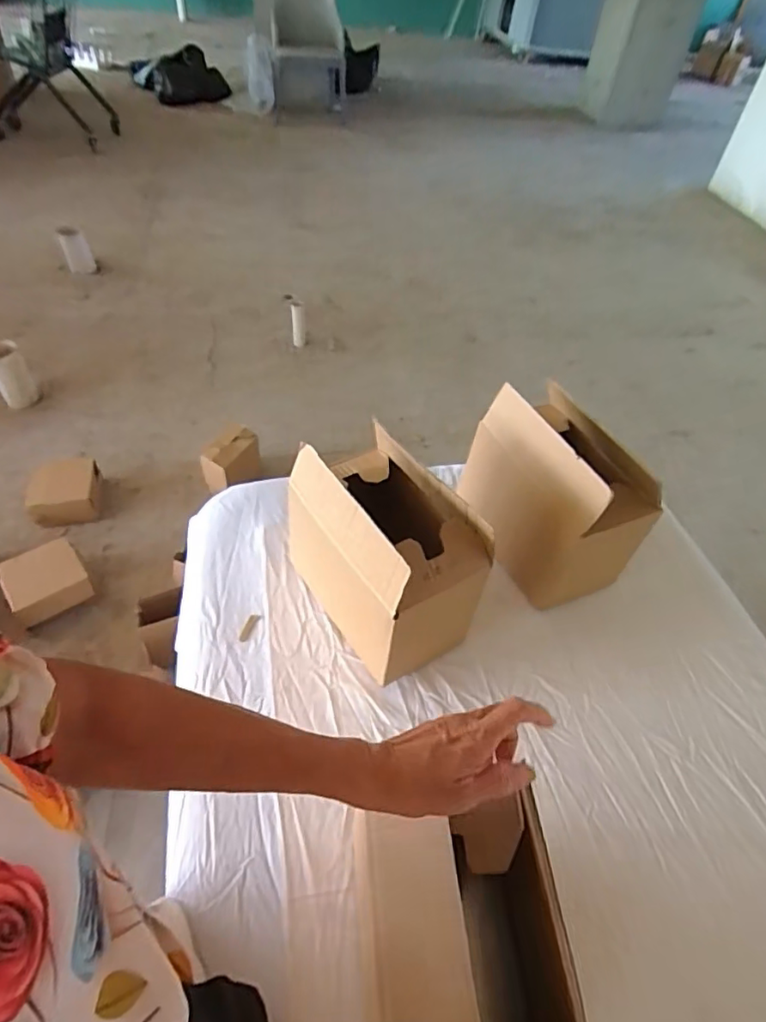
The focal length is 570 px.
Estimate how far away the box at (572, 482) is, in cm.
78.1
